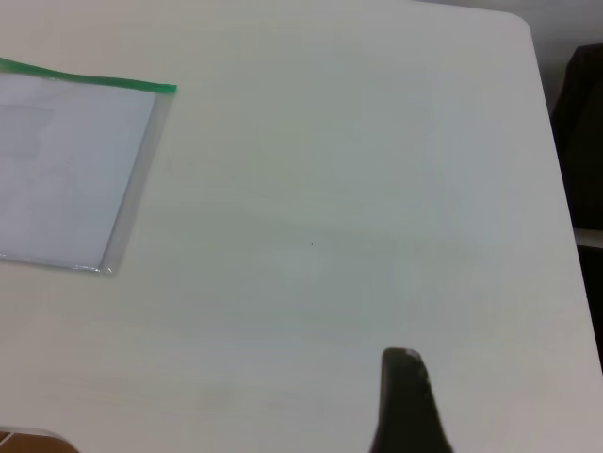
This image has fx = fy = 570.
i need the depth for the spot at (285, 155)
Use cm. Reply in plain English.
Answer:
The depth of the spot at (285, 155) is 59.2 centimetres.
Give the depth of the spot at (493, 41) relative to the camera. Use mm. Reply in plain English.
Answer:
The spot at (493, 41) is at a depth of 708 millimetres.
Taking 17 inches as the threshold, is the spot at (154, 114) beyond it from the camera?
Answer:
Yes.
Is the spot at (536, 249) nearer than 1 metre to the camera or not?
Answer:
Yes.
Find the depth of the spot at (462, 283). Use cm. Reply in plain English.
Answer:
The z-distance from the camera to the spot at (462, 283) is 52.7 centimetres.
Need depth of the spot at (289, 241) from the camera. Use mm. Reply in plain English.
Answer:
The spot at (289, 241) lies at roughly 538 millimetres from the camera.
